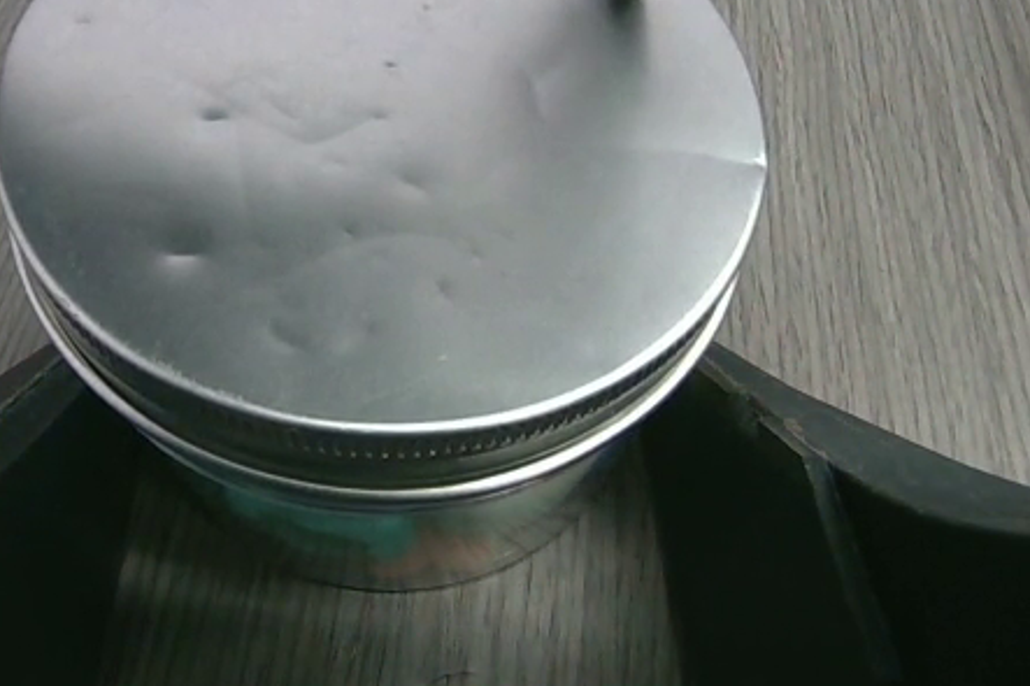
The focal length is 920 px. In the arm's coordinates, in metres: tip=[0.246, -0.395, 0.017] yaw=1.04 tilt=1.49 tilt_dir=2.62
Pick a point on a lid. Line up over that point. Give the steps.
Lid: pixel (370, 149)
Spot straight below the gripper: (397, 335)
Gap right in the picture ≈ 0.000 m
Gap up in the picture ≈ -0.013 m, after correcting for the viewing angle (in raw pixels, the point is above the landing spot)
Picture right, in the arm's axes = (cos(yaw), sin(yaw)) = (cos(1.04), sin(1.04)) = (0.506, 0.862)
Picture up, in the arm's axes = (-sin(yaw), cos(yaw)) = (-0.862, 0.506)
Move = gap right * picture right + gap up * picture up = 0.000 * (0.506, 0.862) + (-0.013) * (-0.862, 0.506) = (0.011, -0.007) m
Goal = tip + move = (0.246, -0.395) + (0.011, -0.007) = (0.257, -0.402) m
Distance to move = sqrt(0.011^2 + (-0.007)^2) = 0.013 m
Lined up before the move (within 0.02 m)? 0.013 < 0.02, so yes
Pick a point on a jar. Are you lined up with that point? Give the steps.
Jar: pixel (370, 463)
Spot straight below the gripper: (397, 335)
Gap right in the picture ≈ 0.000 m
Gap up in the picture ≈ -0.042 m
Picture right, in the arm's axes = (cos(yaw), sin(yaw)) = (cos(1.04), sin(1.04)) = (0.506, 0.862)
Picture up, in the arm's axes = (-sin(yaw), cos(yaw)) = (-0.862, 0.506)
Move = gap right * picture right + gap up * picture up = 0.000 * (0.506, 0.862) + (-0.042) * (-0.862, 0.506) = (0.036, -0.021) m
Goal = tip + move = (0.246, -0.395) + (0.036, -0.021) = (0.282, -0.416) m
Distance to move = sqrt(0.036^2 + (-0.021)^2) = 0.042 m
Lined up (within 0.02 m)? 0.042 >= 0.02, so no
